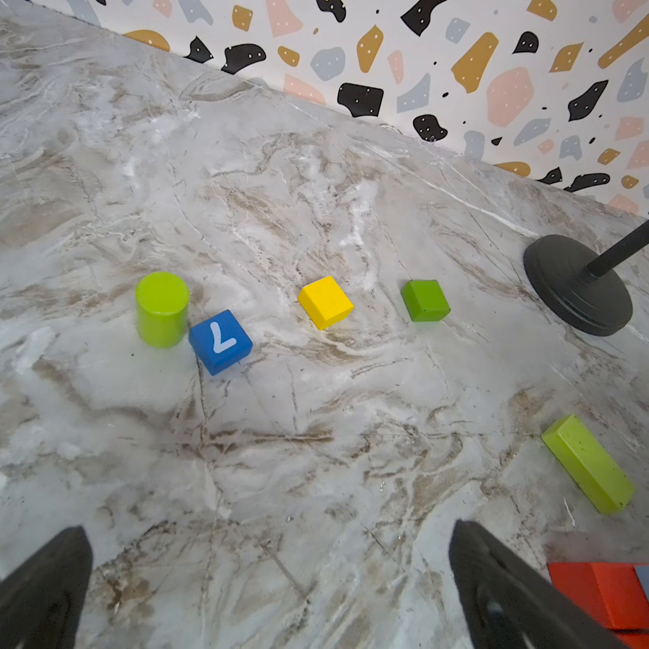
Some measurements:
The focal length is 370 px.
If the camera had to face away from the blue cube @ (220,341), which way would it rotate, left or right?
A) right
B) left

A

Scanning the image from right to left, is the yellow cube @ (324,300) passed before the green cube @ (422,291)?
A) no
B) yes

A

Switching this landscape shot to portrait by rotating it 90 degrees to the right, is the green cube @ (422,291) below or above the blue cube @ (220,341)?
A) above
B) below

B

If the camera wanted to lean toward the lime cylinder @ (162,291), which way would it lean, left or right?
A) left
B) right

A

